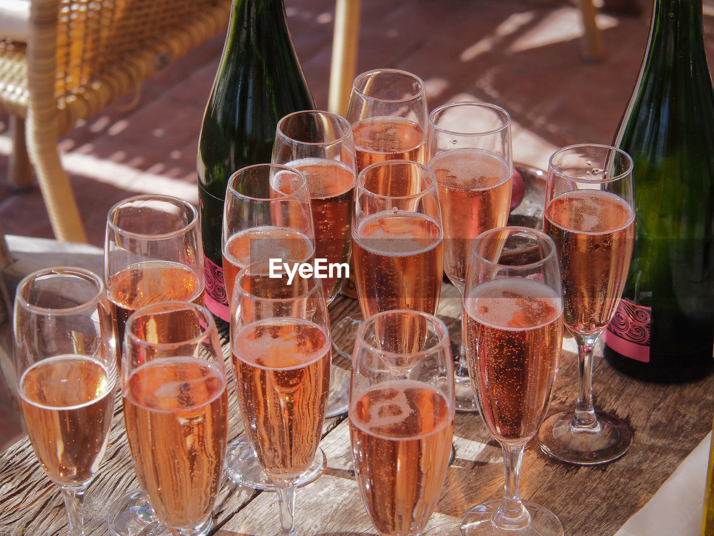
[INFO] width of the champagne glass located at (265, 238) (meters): 0.052
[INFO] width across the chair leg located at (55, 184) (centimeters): 3.3
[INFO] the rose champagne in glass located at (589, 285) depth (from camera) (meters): 0.817
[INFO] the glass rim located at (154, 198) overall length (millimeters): 54
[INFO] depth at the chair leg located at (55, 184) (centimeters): 161.7
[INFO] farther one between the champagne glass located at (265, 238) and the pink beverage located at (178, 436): champagne glass
